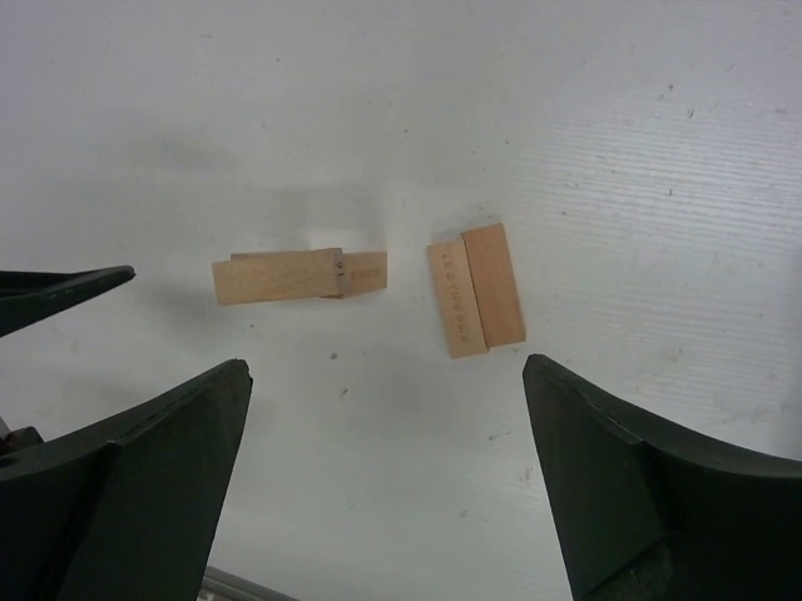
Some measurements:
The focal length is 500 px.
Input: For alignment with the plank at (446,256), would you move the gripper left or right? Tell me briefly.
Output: My answer: right.
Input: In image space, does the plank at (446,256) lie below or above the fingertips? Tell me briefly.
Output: The plank at (446,256) appears above the fingertips in the picture.
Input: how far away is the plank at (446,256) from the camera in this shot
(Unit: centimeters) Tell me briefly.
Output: Looks like 31.3cm.
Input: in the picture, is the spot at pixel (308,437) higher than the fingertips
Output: No.
